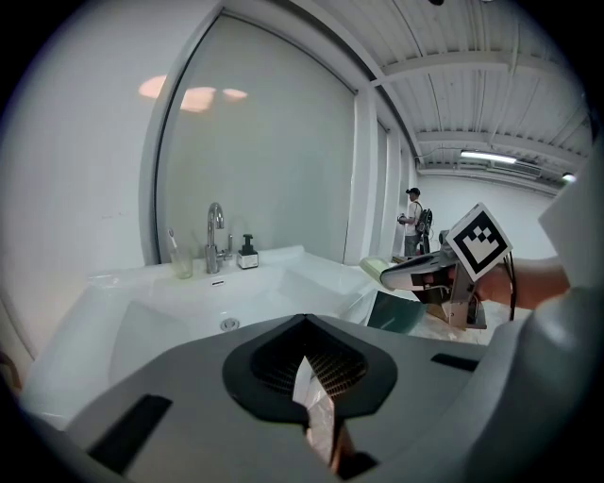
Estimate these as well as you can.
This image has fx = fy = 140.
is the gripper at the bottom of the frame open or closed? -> Can't tell for sure from this view
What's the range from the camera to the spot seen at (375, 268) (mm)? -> Approximately 256 mm
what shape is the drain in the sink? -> Round
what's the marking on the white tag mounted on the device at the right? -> It has a black square border with a blocky black and white pattern inside, like a fiducial marker.
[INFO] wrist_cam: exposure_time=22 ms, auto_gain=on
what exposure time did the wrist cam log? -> 22 ms
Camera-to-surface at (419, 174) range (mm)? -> Approximately 3033 mm
